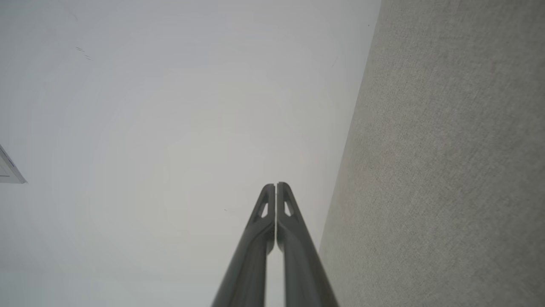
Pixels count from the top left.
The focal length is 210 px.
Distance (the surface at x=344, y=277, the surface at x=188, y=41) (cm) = 59.2
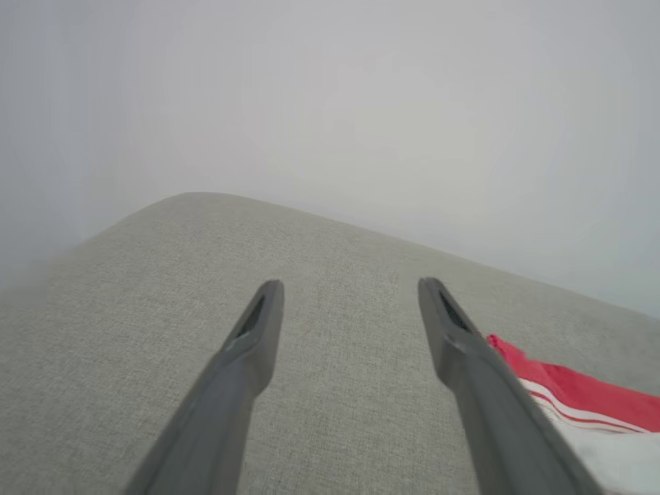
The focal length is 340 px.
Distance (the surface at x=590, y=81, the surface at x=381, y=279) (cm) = 45.7
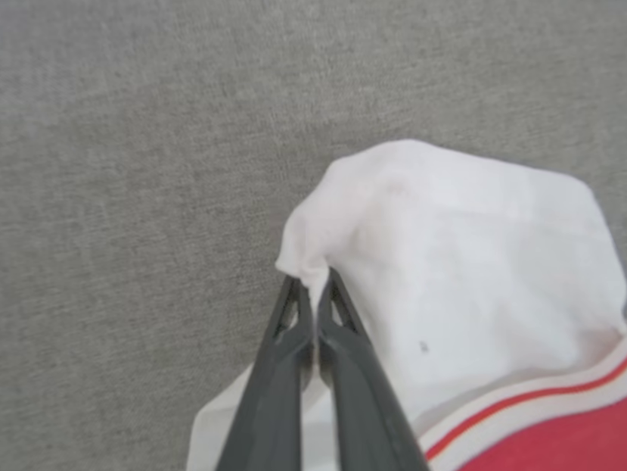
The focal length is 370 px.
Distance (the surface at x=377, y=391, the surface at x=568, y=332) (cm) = 9.0
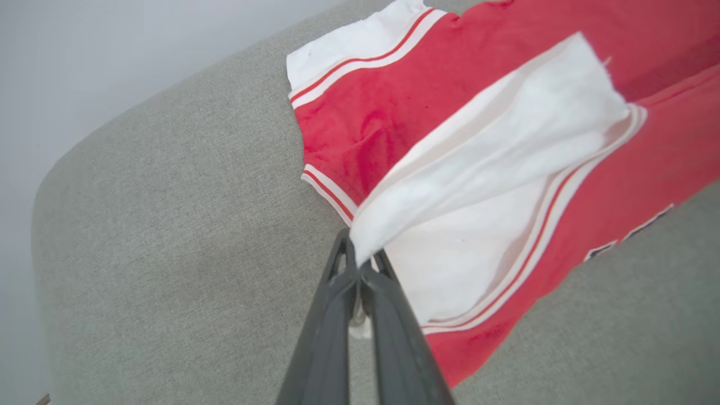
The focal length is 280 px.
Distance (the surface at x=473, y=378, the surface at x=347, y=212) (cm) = 14.0
